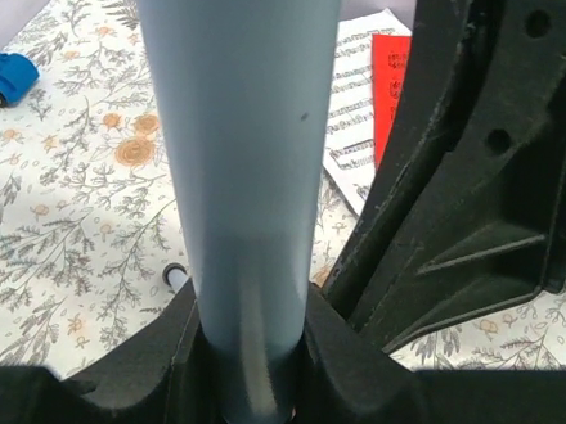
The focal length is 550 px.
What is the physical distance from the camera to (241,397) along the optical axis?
10.9cm

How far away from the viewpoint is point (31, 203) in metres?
0.511

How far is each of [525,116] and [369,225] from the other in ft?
0.177

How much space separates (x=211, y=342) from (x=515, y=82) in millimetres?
113

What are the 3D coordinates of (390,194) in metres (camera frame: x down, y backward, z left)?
(-0.005, -0.174, -0.033)

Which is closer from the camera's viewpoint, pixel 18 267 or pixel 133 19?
pixel 18 267

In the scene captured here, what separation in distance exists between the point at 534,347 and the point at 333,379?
41.3 centimetres

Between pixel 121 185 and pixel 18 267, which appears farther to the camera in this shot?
pixel 121 185

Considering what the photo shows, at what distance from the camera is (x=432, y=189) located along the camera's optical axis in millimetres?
167

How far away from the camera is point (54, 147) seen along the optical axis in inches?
21.86

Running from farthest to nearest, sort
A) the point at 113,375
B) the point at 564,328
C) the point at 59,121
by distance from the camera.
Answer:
the point at 59,121
the point at 564,328
the point at 113,375

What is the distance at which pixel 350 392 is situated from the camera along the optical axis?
6.9 cm

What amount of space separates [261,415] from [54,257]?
0.411 meters

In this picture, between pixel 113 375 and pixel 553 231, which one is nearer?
pixel 113 375

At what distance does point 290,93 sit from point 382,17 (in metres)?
0.692

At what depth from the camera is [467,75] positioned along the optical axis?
0.171 meters

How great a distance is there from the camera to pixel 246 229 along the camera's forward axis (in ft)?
0.243

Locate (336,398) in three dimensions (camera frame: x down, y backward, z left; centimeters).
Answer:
(2.3, -7.0, -0.7)

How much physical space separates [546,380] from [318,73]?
0.039 m

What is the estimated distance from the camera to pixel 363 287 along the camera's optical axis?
6.86 inches

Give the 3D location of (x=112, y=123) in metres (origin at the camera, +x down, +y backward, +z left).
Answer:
(-0.093, -0.578, 0.180)

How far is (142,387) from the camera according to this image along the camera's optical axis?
0.071 m

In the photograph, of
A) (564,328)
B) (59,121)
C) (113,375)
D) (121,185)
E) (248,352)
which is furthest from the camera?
(59,121)
